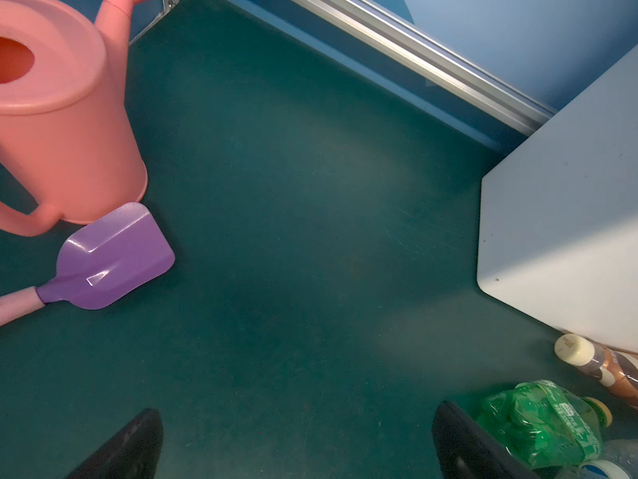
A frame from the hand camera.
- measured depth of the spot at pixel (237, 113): 33 centimetres.
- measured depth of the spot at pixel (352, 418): 24 centimetres.
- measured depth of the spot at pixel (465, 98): 40 centimetres.
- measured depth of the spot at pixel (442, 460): 9 centimetres.
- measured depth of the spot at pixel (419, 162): 41 centimetres.
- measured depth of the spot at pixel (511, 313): 35 centimetres.
